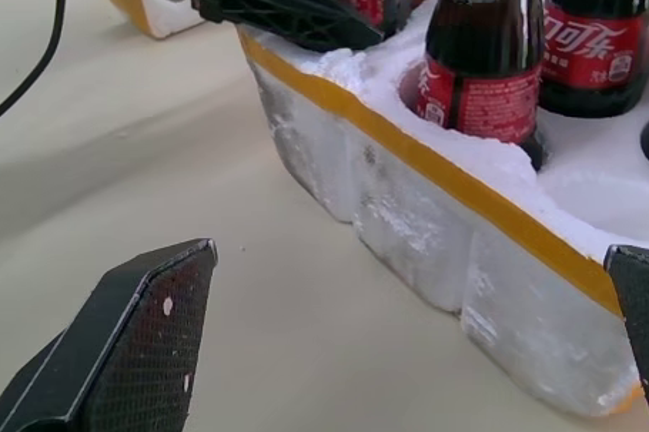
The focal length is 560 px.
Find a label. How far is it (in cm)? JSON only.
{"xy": [589, 53], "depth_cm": 24.2}
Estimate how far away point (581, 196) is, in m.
0.229
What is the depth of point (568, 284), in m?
0.176
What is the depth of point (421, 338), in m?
0.269
